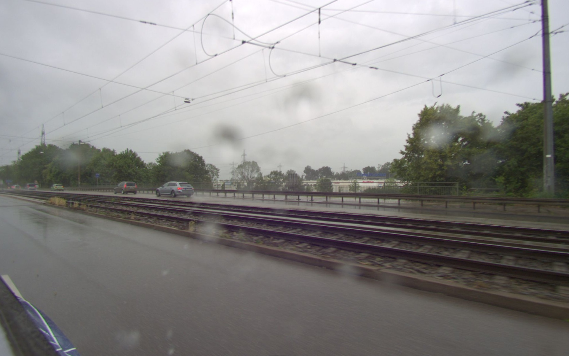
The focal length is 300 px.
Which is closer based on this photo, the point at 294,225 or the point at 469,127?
the point at 294,225

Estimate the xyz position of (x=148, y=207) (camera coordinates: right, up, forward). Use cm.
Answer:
(-789, -176, 1775)

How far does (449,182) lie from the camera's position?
22.5 metres

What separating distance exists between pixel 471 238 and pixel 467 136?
18703 mm

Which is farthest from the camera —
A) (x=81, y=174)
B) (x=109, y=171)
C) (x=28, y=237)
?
(x=81, y=174)

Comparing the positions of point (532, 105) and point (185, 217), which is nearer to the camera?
point (185, 217)

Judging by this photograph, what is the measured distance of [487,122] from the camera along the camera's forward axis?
22.5 m

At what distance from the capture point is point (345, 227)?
362 inches

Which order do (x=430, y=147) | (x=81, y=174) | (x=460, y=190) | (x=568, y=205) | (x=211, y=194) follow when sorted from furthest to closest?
(x=81, y=174)
(x=211, y=194)
(x=430, y=147)
(x=460, y=190)
(x=568, y=205)

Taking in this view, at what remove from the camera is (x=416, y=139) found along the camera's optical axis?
2519 cm

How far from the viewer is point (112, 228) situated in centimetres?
1030

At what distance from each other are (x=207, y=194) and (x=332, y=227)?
2458 cm

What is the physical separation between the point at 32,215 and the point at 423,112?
87.3ft

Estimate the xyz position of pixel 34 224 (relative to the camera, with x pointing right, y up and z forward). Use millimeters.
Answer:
(-9613, -1791, 11593)

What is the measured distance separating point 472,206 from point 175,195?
23.1m

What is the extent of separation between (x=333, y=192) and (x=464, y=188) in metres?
9.81

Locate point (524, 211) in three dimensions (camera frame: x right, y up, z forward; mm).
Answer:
(12708, -1765, 15361)

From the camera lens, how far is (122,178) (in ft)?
219

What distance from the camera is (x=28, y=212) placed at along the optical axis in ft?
53.7

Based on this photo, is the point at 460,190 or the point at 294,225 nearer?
the point at 294,225

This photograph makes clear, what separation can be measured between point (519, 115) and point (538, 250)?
21.4 m

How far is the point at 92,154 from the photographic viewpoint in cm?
7957

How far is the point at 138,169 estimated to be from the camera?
73359mm
